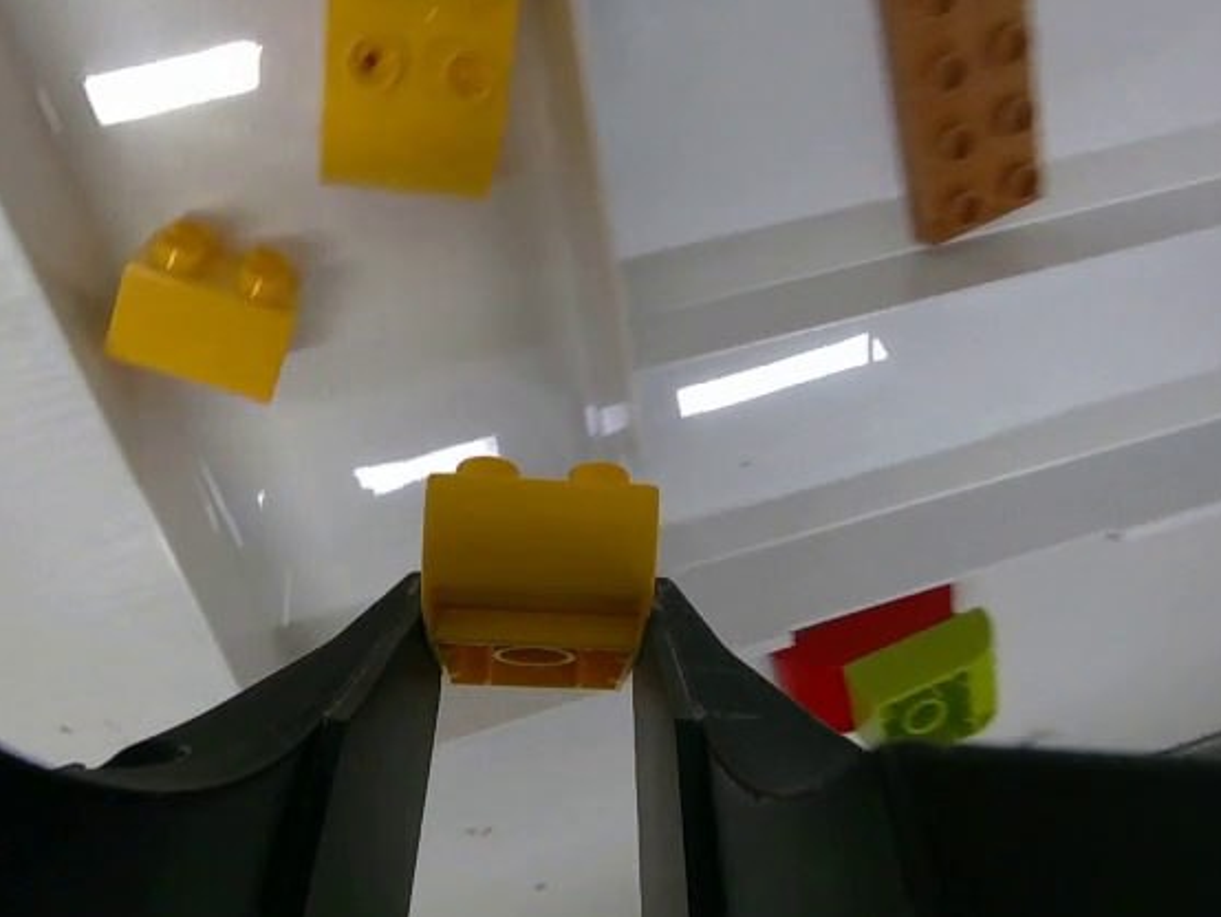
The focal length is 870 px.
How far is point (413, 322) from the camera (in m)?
0.206
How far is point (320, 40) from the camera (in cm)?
17.4
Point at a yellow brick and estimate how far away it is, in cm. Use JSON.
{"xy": [417, 27], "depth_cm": 14.4}
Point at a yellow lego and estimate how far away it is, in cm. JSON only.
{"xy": [206, 311], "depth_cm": 16.4}
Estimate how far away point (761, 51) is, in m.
0.193
